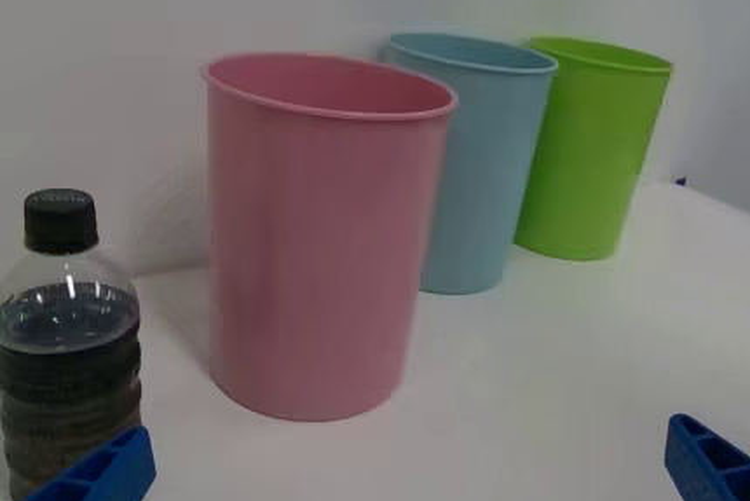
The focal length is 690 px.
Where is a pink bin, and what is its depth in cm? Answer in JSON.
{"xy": [318, 238], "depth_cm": 42.0}
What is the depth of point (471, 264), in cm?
66.9
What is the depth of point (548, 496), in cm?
43.5
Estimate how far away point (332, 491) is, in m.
0.422
